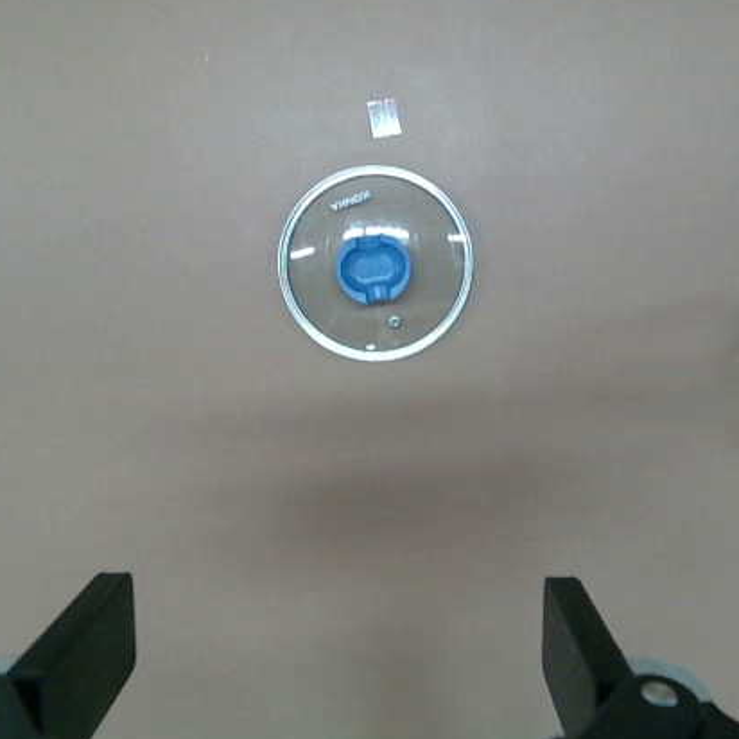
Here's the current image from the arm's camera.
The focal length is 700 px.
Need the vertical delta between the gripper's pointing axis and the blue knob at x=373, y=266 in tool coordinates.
Moving 7.6 centimetres up aligns it.
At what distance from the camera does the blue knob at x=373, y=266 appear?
Depth: 58.3 centimetres.
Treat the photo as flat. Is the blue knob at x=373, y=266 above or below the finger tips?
The blue knob at x=373, y=266 appears above the finger tips in the photo.
